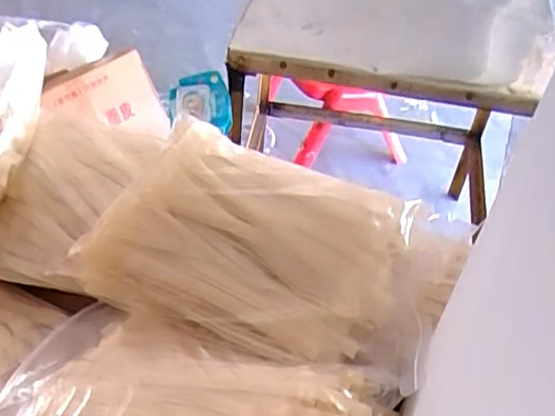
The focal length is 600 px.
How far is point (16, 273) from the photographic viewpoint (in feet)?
2.762

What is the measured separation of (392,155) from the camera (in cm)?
169.1

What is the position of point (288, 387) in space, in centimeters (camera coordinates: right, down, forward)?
(1.1, 18.8, 61.5)

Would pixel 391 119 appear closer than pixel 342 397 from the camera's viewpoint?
No

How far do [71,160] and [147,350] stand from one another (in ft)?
1.111

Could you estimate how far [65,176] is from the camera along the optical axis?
34.04 inches

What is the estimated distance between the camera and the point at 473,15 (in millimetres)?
1142

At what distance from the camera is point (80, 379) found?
68.3 cm

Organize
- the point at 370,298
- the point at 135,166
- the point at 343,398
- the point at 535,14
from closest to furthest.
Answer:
1. the point at 343,398
2. the point at 370,298
3. the point at 135,166
4. the point at 535,14

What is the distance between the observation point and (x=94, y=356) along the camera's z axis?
0.704 metres

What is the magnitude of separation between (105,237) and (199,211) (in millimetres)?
114

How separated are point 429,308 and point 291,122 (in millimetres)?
932

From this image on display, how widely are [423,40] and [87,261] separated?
2.365 ft

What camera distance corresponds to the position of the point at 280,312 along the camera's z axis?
670 millimetres

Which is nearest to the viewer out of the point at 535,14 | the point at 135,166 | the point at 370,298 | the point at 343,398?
the point at 343,398

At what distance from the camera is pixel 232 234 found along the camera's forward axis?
2.329 feet

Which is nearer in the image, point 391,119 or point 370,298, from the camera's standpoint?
point 370,298

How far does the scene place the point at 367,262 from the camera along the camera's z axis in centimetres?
70.2

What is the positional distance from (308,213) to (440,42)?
558 mm

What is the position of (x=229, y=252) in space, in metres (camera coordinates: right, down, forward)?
(-0.057, 0.053, 0.702)

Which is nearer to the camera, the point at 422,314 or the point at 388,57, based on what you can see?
the point at 422,314

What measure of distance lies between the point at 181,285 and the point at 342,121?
935mm

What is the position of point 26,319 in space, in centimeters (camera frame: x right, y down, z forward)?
(-35.8, 16.0, 84.8)
